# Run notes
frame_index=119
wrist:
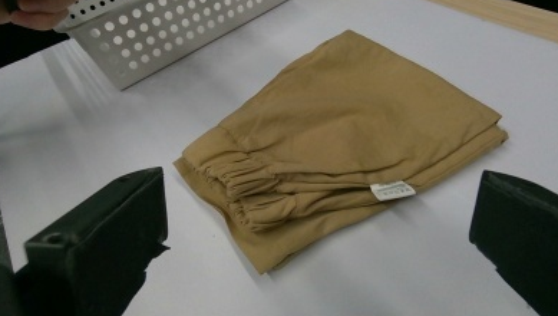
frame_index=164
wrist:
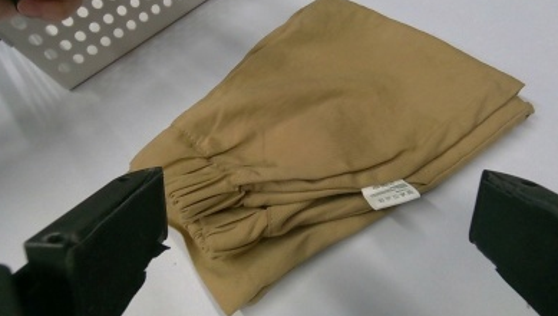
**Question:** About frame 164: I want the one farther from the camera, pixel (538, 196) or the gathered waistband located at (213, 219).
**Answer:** the gathered waistband located at (213, 219)

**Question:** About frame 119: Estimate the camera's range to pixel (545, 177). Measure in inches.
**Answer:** about 8.6 inches

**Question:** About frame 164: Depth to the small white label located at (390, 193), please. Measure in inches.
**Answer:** about 6.5 inches

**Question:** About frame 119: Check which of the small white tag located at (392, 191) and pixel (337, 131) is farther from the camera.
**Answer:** pixel (337, 131)

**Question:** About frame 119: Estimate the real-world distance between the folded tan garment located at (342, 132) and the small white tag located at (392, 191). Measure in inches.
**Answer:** about 2.5 inches

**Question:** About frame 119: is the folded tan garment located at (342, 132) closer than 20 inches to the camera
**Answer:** yes

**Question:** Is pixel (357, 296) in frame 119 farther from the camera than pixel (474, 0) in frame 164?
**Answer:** no

